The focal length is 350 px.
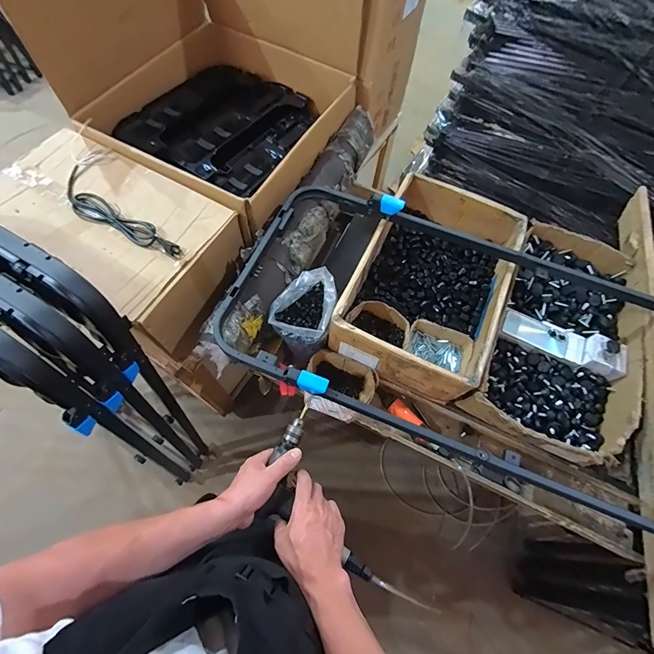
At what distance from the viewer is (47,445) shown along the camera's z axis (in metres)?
1.44

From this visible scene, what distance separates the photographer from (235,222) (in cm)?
79.8

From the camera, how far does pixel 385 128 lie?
1.31m

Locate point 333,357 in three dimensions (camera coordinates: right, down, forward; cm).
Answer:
(1.6, 8.0, 90.0)

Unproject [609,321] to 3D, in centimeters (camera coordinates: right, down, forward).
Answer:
(73.7, -1.5, 90.3)

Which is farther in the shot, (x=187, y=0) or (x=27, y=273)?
(x=187, y=0)

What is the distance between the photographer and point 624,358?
0.84m

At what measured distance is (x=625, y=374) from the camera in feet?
2.70

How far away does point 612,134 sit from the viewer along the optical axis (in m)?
1.22

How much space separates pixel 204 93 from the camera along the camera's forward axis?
105.5 cm

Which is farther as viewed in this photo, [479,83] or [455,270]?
[479,83]

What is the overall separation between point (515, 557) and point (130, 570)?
1.47 meters

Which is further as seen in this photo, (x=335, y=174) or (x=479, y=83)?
(x=479, y=83)

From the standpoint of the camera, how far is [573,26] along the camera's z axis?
1.06m

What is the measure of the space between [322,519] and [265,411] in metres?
1.01

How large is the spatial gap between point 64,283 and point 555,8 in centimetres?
152.3

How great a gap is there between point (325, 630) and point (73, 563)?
308mm

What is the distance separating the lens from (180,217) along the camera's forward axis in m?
0.80

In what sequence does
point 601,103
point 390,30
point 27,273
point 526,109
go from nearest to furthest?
point 27,273, point 390,30, point 601,103, point 526,109

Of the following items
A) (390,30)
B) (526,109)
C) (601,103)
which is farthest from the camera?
(526,109)

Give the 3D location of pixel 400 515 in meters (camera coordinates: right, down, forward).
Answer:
(0.287, 0.740, 1.353)

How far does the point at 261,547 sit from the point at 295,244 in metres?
0.62

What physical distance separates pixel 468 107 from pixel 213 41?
3.247 feet
